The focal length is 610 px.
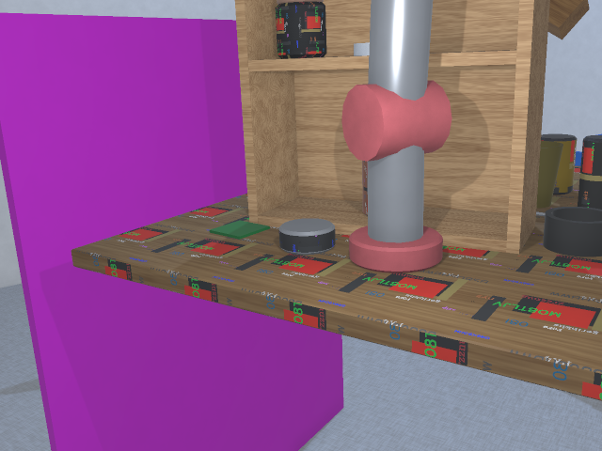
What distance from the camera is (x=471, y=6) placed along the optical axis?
0.95 metres

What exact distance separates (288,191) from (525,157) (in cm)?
45.8

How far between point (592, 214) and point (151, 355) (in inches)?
35.70

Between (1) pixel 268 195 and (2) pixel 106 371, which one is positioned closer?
(1) pixel 268 195

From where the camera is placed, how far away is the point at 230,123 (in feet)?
4.71

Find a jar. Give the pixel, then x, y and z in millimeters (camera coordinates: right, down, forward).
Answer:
(301,28), at (1, -312, 968)

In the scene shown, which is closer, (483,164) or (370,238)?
(370,238)

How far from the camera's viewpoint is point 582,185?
1015 millimetres

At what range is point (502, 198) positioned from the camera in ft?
3.30

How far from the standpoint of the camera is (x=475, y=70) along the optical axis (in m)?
0.97

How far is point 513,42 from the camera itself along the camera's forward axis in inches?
36.88

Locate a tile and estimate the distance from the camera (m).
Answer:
(239, 229), 1.025 m

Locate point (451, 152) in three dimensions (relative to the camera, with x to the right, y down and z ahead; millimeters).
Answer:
(253, -122, 1025)

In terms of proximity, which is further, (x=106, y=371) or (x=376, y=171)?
(x=106, y=371)

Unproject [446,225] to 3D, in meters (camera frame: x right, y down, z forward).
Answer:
(0.227, -0.001, 0.955)

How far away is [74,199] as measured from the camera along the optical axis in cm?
111.0

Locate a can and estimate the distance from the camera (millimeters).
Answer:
(307,236), 885 millimeters

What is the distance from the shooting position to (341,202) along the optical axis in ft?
3.70

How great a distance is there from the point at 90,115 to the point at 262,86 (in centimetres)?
33.1

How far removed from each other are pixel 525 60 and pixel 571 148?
0.44 m
